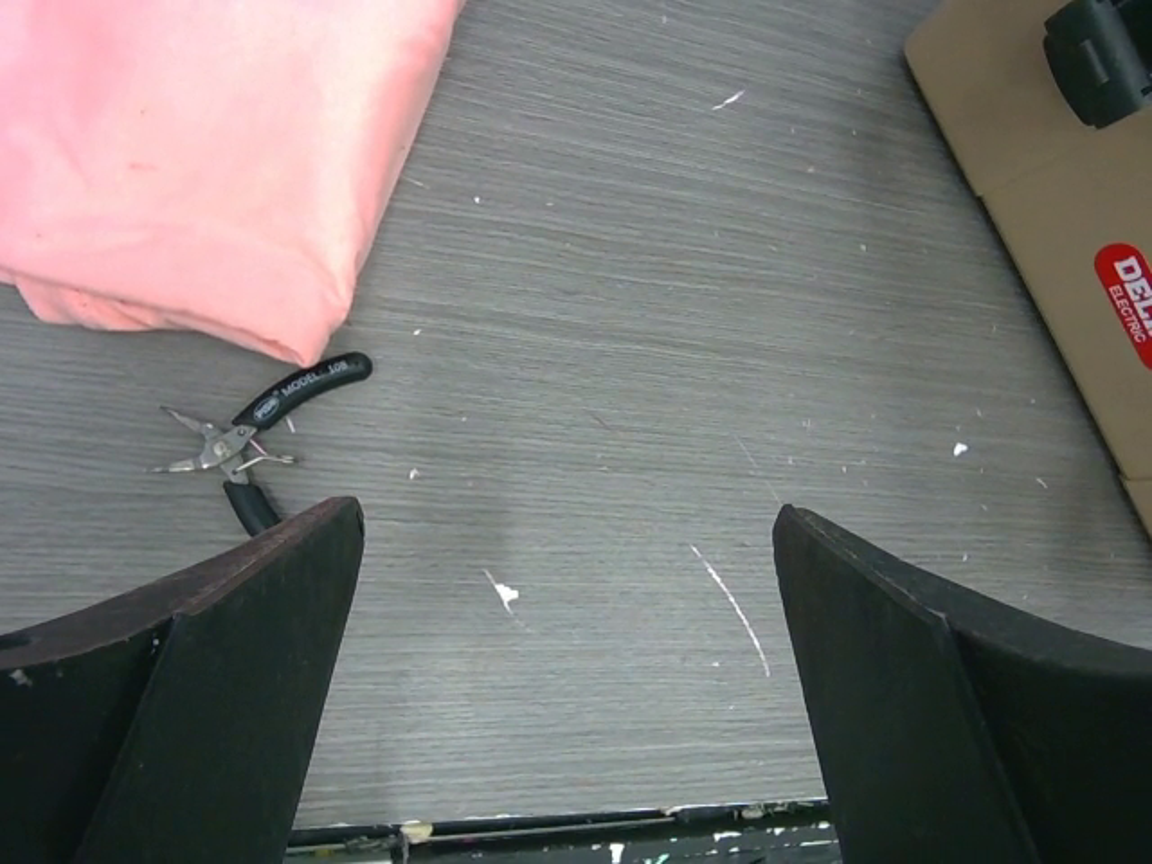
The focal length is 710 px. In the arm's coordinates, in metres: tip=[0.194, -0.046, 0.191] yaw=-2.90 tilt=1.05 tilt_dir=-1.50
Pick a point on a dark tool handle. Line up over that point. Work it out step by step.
Dark tool handle: at (342, 369)
Spot straight below the gripper: (450, 526)
Gap right in the picture ≈ -0.051 m
Gap up in the picture ≈ 0.065 m
Picture right, in the arm's axes = (cos(yaw), sin(yaw)) = (cos(-2.90), sin(-2.90)) = (-0.971, -0.239)
Picture up, in the arm's axes = (-sin(yaw), cos(yaw)) = (0.239, -0.971)
Move = gap right · picture right + gap up · picture up = -0.051 · (-0.971, -0.239) + 0.065 · (0.239, -0.971) = (0.065, -0.051) m
New position = tip + move = (0.194, -0.046) + (0.065, -0.051) = (0.259, -0.097) m
Length of the move = √(0.065² + (-0.051)²) = 0.083 m
Lined up before moving (within 0.02 m)? 0.083 ≥ 0.02, so no
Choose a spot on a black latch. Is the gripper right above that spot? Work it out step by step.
Black latch: at (1098, 40)
Spot straight below the gripper: (450, 526)
Gap right in the picture ≈ 0.219 m
Gap up in the picture ≈ 0.185 m
Picture right, in the arm's axes = (cos(yaw), sin(yaw)) = (cos(-2.90), sin(-2.90)) = (-0.971, -0.239)
Picture up, in the arm's axes = (-sin(yaw), cos(yaw)) = (0.239, -0.971)
Move = gap right · picture right + gap up · picture up = 0.219 · (-0.971, -0.239) + 0.185 · (0.239, -0.971) = (-0.168, -0.232) m
New position = tip + move = (0.194, -0.046) + (-0.168, -0.232) = (0.026, -0.278) m
Length of the move = √((-0.168)² + (-0.232)²) = 0.286 m
Lined up (within 0.02 m)? 0.286 ≥ 0.02, so no
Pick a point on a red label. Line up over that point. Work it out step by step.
Red label: at (1122, 269)
Spot straight below the gripper: (450, 526)
Gap right in the picture ≈ 0.339 m
Gap up in the picture ≈ 0.140 m
Picture right, in the arm's axes = (cos(yaw), sin(yaw)) = (cos(-2.90), sin(-2.90)) = (-0.971, -0.239)
Picture up, in the arm's axes = (-sin(yaw), cos(yaw)) = (0.239, -0.971)
Move = gap right · picture right + gap up · picture up = 0.339 · (-0.971, -0.239) + 0.140 · (0.239, -0.971) = (-0.296, -0.217) m
New position = tip + move = (0.194, -0.046) + (-0.296, -0.217) = (-0.102, -0.263) m
Length of the move = √((-0.296)² + (-0.217)²) = 0.367 m
Lined up before moving (within 0.02 m)? 0.367 ≥ 0.02, so no
